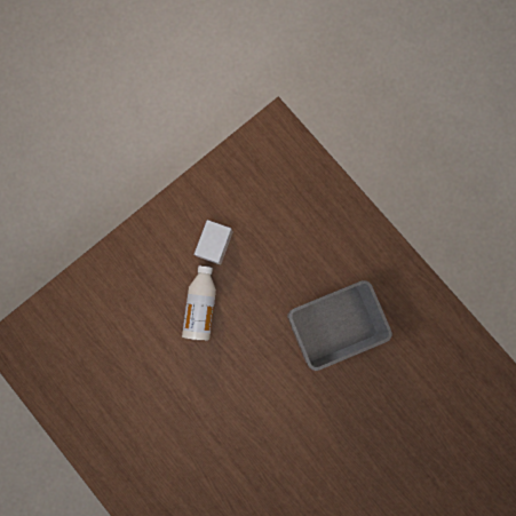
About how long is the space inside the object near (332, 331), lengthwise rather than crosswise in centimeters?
16.2
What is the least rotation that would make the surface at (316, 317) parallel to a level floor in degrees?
0
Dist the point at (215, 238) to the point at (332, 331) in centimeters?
32.2
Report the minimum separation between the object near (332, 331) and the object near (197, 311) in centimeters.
15.9
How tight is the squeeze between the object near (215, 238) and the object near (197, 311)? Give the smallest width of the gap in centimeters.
1.5
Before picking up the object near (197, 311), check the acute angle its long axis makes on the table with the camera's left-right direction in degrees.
83
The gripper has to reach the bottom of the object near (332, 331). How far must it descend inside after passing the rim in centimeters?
10.8
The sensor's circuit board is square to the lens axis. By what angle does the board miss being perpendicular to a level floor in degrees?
82
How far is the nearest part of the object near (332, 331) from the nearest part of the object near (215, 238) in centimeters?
18.3
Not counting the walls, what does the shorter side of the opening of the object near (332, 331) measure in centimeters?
11.5
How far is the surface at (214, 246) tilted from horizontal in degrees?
0
